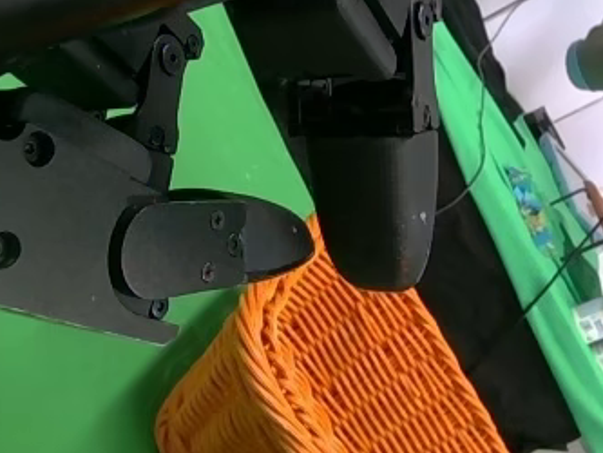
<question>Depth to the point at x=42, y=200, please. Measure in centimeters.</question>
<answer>The depth is 9.8 centimeters.</answer>
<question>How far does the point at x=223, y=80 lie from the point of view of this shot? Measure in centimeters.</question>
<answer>That's 51.6 centimeters.</answer>
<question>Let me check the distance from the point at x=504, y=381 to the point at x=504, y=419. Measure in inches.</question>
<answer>Best guess: 2.2 inches.</answer>
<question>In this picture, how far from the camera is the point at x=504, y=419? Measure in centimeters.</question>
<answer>Maybe 96.1 centimeters.</answer>
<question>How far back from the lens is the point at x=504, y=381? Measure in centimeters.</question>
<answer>About 94.5 centimeters.</answer>
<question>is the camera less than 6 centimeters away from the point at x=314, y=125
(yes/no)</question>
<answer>No</answer>
